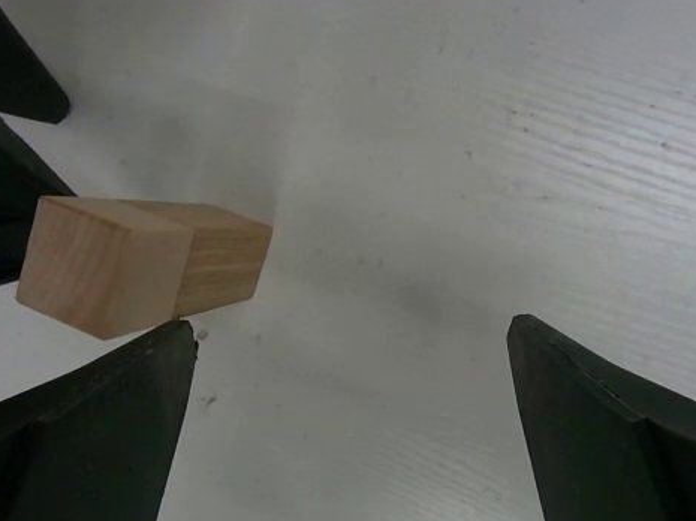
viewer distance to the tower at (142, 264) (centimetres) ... 15.6
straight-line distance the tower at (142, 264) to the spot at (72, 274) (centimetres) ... 1.7
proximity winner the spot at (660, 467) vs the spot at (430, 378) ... spot at (660, 467)
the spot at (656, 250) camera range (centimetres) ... 19.4
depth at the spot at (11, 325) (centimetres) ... 26.9
